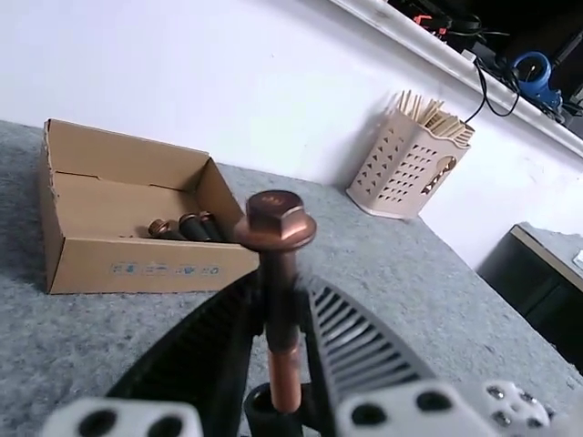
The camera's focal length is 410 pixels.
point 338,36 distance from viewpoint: 53 centimetres
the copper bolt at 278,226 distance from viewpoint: 11 centimetres
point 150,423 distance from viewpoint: 7 centimetres
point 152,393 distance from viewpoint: 8 centimetres
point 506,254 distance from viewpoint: 123 centimetres
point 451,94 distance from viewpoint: 71 centimetres
